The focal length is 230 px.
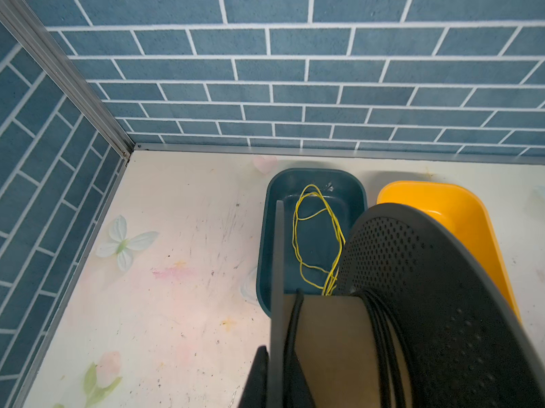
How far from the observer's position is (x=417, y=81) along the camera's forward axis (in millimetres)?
397

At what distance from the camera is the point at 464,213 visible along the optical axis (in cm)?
38.0

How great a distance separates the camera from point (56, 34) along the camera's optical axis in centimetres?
40.4

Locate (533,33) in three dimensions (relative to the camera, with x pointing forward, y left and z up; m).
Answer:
(0.329, -0.353, 0.215)

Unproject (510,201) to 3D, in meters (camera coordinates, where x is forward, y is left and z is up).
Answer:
(0.429, -0.447, 0.003)

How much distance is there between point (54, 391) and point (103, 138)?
464mm

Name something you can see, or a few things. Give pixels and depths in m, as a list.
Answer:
- spool (433, 300): 0.087 m

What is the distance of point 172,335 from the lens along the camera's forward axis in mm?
355

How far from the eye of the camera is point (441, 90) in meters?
0.405

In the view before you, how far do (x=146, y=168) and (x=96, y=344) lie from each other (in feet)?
1.093

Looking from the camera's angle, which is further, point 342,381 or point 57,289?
point 57,289

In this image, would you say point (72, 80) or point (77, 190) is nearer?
point (72, 80)

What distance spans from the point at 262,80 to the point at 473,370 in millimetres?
449

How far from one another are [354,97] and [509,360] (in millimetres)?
443

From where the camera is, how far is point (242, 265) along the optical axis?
1.319ft

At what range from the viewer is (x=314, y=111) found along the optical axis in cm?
46.7

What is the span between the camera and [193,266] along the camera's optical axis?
0.409m

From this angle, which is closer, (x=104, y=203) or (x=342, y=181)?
(x=342, y=181)
